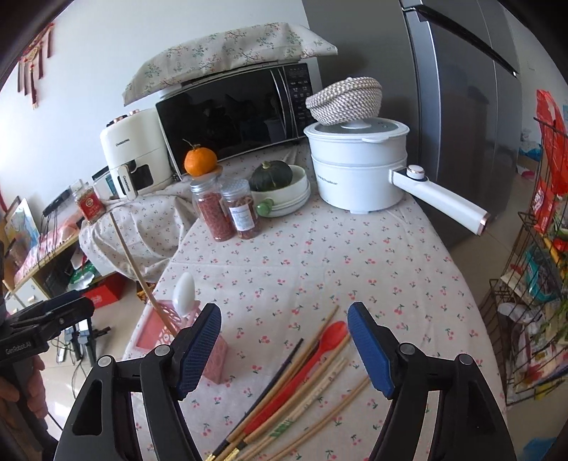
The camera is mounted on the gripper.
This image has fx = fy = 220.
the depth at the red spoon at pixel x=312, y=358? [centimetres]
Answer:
In this image, the depth of the red spoon at pixel x=312, y=358 is roughly 24 centimetres.
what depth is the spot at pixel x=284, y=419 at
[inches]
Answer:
Measured from the camera, the spot at pixel x=284, y=419 is 8 inches away.
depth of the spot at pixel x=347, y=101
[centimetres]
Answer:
Seen from the camera, the spot at pixel x=347, y=101 lies at a depth of 34 centimetres.
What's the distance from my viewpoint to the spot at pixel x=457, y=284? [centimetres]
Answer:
The spot at pixel x=457, y=284 appears at a camera distance of 27 centimetres.
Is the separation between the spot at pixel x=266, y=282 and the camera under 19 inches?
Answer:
Yes
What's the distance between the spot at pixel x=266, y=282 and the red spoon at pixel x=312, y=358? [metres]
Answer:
The direct distance between the spot at pixel x=266, y=282 and the red spoon at pixel x=312, y=358 works out to 0.16 metres.
